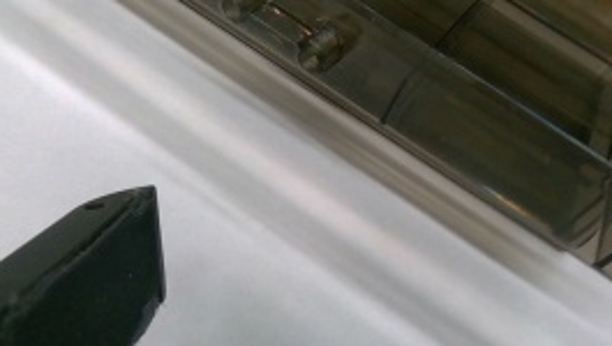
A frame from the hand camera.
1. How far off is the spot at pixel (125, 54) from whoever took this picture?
18.7 cm
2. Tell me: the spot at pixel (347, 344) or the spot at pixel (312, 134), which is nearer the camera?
the spot at pixel (347, 344)
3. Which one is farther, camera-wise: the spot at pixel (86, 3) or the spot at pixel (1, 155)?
the spot at pixel (86, 3)
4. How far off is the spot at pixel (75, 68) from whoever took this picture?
17.8 cm
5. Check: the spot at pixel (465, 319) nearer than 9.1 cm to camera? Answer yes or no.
no
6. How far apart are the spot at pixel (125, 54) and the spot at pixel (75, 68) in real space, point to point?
1.8 cm
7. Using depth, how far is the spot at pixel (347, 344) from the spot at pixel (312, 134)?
7.8 cm
